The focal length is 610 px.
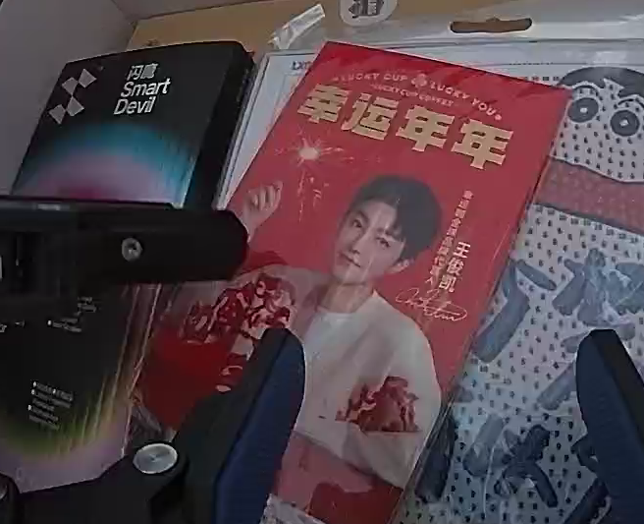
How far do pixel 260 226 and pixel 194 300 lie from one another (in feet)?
0.105

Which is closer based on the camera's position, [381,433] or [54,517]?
[54,517]

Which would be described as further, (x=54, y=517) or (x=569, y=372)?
(x=569, y=372)

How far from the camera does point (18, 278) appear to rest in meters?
0.125

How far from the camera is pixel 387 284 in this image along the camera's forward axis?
168 millimetres

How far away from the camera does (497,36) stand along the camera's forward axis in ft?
0.614

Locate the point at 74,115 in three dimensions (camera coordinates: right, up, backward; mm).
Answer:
(-111, 59, -244)

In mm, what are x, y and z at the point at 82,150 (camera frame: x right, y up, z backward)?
(-100, 42, -234)

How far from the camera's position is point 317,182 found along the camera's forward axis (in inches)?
7.36

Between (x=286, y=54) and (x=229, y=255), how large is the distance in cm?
8.4

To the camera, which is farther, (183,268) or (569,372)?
(183,268)

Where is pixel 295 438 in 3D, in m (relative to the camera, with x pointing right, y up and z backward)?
(-0.009, -0.050, -0.165)

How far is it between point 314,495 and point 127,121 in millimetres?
155

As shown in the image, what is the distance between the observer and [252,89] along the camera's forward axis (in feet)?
0.701

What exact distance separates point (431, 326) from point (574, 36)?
0.104m

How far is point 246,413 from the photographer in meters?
0.097

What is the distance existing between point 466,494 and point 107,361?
121 mm

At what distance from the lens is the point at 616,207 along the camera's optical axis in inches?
5.80

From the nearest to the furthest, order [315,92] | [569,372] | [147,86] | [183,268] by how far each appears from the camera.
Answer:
[569,372] → [183,268] → [315,92] → [147,86]

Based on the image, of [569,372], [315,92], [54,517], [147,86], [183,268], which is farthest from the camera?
[147,86]

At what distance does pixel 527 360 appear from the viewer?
14.6 cm

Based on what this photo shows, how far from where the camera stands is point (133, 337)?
192mm

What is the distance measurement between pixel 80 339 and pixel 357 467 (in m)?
0.107
